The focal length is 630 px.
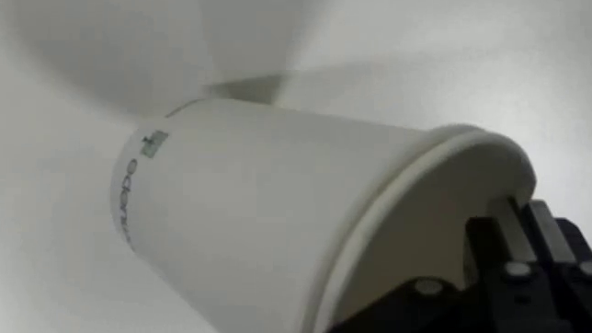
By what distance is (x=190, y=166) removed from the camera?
17.1cm

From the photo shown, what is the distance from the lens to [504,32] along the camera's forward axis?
185 mm

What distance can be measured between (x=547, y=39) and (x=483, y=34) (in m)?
0.02

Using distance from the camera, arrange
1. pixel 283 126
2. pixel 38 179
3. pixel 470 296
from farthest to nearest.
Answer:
pixel 38 179
pixel 283 126
pixel 470 296

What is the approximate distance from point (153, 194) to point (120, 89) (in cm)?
3.7

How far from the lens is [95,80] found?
0.634 ft

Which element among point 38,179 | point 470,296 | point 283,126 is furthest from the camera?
point 38,179

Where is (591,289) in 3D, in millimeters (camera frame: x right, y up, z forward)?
(57, -24, 115)

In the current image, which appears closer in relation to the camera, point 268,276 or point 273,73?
point 268,276

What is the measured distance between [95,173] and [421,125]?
0.11 metres

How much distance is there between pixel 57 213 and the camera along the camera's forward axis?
0.24 meters

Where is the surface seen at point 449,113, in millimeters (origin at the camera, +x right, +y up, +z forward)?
(53, 18, 210)

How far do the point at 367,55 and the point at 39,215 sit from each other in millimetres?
131

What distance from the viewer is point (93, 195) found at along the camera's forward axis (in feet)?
0.76

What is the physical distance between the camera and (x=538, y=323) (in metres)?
0.10

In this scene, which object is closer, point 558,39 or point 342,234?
point 342,234

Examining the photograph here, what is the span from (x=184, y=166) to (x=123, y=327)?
159 mm

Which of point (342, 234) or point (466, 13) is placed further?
point (466, 13)

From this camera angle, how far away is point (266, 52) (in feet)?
0.62

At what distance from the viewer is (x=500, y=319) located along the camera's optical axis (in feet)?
0.33

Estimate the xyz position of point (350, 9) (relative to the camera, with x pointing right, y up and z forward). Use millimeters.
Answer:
(16, 44, 177)

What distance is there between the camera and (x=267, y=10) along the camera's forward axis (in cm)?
17.7

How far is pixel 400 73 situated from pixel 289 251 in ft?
0.28
